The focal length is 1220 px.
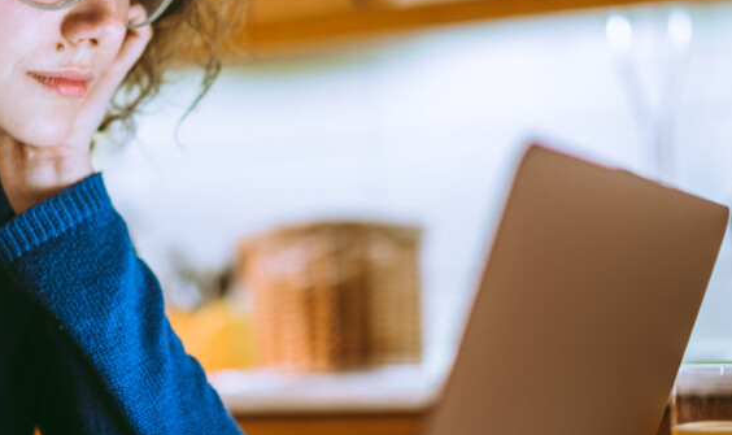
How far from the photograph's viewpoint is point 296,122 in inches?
107

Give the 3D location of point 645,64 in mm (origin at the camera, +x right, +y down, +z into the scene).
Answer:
(547, -300, 2441)

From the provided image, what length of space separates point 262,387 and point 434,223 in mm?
634

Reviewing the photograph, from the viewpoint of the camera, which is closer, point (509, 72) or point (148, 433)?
point (148, 433)

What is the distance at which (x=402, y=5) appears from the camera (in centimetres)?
237

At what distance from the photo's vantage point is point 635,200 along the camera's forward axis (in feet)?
1.89

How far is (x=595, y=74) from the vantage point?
2.48 meters

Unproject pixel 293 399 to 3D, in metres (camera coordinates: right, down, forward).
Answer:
(-0.12, 0.31, 2.05)

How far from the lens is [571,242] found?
51cm

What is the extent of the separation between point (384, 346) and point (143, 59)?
4.19 ft

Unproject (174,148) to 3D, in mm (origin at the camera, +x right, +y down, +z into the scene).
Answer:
(-443, -159, 2805)

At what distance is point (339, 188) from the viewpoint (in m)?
2.67

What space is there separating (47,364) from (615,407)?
56 centimetres

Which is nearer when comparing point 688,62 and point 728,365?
point 728,365

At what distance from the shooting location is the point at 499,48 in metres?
2.56

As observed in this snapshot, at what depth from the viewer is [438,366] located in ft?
8.05

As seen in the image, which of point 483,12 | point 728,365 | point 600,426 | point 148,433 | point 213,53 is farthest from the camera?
point 483,12

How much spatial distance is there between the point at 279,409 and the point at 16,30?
4.14 ft

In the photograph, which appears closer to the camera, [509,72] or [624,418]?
[624,418]

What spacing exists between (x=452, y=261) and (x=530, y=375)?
2.08 metres

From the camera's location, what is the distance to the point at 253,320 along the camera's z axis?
2.43 metres

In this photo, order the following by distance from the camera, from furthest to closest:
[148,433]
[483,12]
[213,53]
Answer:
[483,12] > [213,53] > [148,433]

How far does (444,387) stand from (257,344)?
1975mm
